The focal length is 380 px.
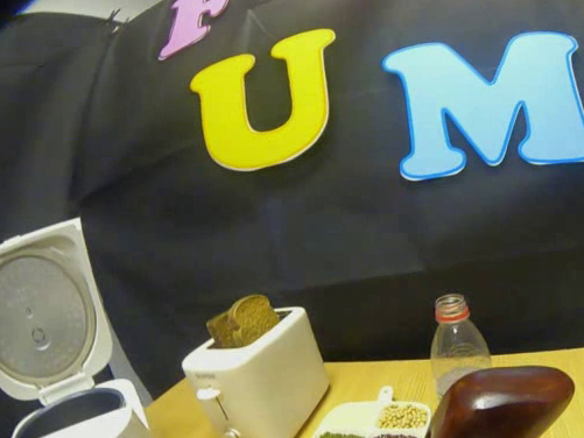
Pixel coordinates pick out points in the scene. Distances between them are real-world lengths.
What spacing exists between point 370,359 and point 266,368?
0.292 meters

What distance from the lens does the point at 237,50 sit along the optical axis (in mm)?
785

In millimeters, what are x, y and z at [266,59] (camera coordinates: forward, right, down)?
(749, -91, -390)

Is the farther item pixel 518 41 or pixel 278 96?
pixel 278 96

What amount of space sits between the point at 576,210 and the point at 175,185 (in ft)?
2.699

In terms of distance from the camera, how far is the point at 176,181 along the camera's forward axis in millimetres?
856

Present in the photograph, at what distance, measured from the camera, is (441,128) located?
23.26 inches

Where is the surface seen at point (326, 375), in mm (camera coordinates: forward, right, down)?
(590, 48, 300)

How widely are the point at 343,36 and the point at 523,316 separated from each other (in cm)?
70.7

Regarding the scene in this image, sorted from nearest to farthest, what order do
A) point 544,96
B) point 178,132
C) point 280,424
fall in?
point 280,424, point 544,96, point 178,132

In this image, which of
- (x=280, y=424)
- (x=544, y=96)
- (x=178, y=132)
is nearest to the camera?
(x=280, y=424)

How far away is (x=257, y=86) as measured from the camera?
0.758 metres

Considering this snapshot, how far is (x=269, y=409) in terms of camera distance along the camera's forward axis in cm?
44.4

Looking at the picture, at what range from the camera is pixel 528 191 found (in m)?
0.523

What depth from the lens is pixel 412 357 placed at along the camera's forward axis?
0.632m

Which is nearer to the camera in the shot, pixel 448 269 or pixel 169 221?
pixel 448 269

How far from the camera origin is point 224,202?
0.798 metres

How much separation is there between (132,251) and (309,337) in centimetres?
58.0

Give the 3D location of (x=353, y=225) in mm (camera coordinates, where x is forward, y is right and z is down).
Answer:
(668, 111, 14)

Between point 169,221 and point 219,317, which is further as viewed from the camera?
point 169,221

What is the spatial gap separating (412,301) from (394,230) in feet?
0.486

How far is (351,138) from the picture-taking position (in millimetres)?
666

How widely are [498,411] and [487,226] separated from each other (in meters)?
0.577
